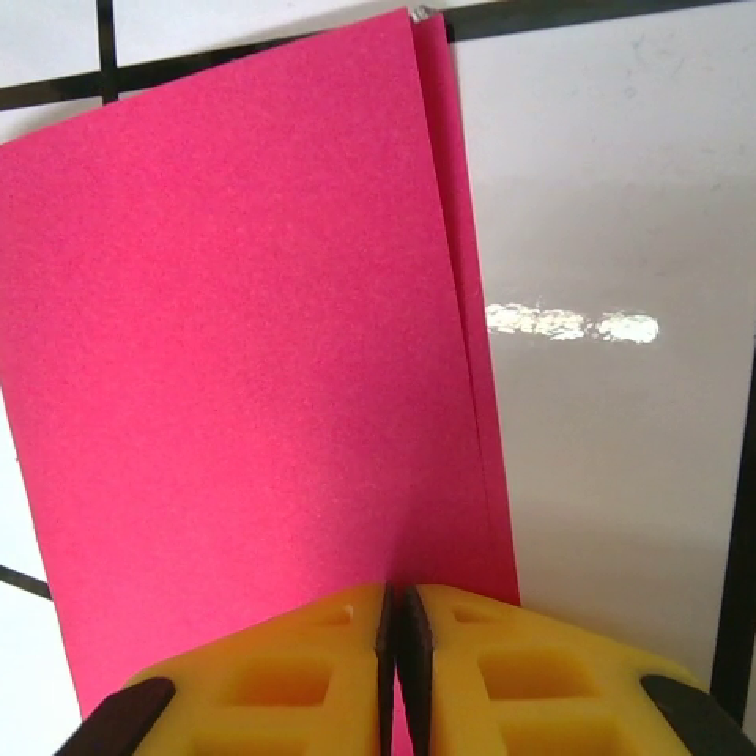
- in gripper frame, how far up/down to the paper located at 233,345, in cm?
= up by 3.5
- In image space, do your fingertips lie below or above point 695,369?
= Below.
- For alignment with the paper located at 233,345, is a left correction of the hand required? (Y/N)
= Y.
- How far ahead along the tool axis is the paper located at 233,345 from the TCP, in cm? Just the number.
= 2.0
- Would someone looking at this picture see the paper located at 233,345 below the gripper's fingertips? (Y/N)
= N.
